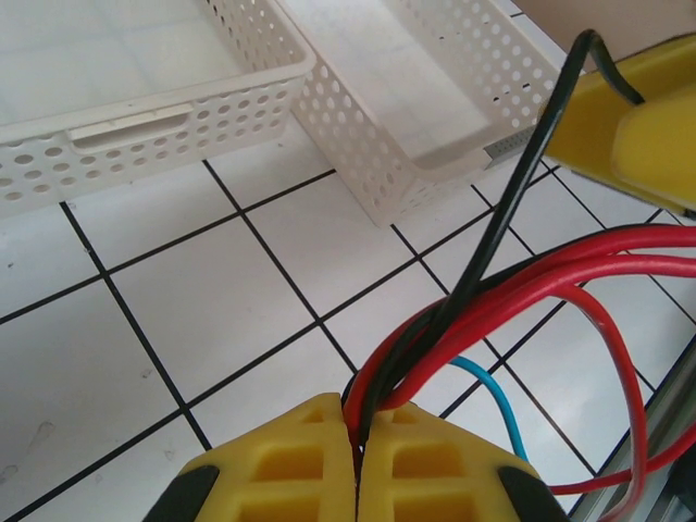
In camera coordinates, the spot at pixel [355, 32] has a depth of 17.5 in.
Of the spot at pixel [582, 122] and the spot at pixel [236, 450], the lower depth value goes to the spot at pixel [236, 450].
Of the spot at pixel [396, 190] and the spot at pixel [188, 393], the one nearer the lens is the spot at pixel [188, 393].
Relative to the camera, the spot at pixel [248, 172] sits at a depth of 13.2 in.
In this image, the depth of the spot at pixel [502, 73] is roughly 16.2 in.
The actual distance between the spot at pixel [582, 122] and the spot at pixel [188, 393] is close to 9.4 in.
